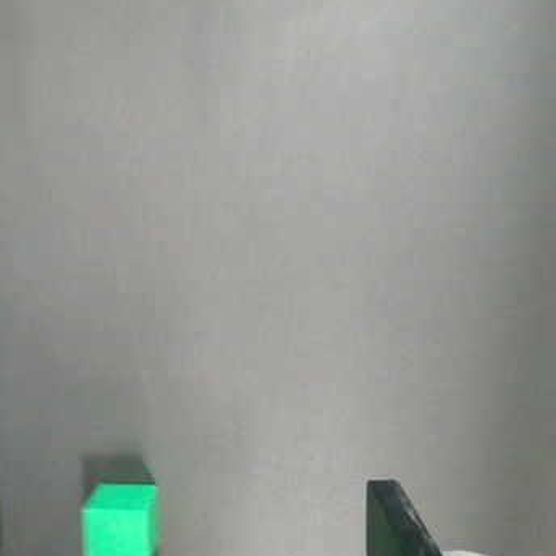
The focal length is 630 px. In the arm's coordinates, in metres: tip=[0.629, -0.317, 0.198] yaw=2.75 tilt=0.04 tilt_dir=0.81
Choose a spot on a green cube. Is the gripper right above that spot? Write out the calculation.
Green cube: pixel (120, 524)
Where the gripper would land: (212, 348)
Offset right in the picture ≈ -0.050 m
Offset up in the picture ≈ -0.083 m
Picture right, in the arm's axes = (cos(yaw), sin(yaw)) = (cos(2.75), sin(2.75)) = (-0.924, 0.382)
Picture up, in the arm's axes = (-sin(yaw), cos(yaw)) = (-0.382, -0.924)
Move = offset right × picture right + offset up × picture up = -0.050 × (-0.924, 0.382) + (-0.083) × (-0.382, -0.924) = (0.078, 0.058) m
Target = tip + move = (0.629, -0.317) + (0.078, 0.058) = (0.707, -0.259) m
Distance to move = √(0.078² + 0.058²) = 0.097 m
Lined up (within 0.02 m)? 0.097 ≥ 0.02, so no
